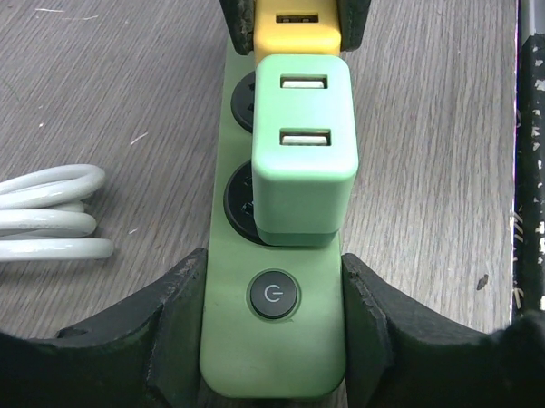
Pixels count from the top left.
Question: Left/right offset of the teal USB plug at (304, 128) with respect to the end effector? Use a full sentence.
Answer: Centering the tool tip on the teal USB plug at (304, 128) calls for a sideways translation of 0.9 centimeters to the right.

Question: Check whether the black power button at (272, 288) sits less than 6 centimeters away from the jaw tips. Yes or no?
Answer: yes

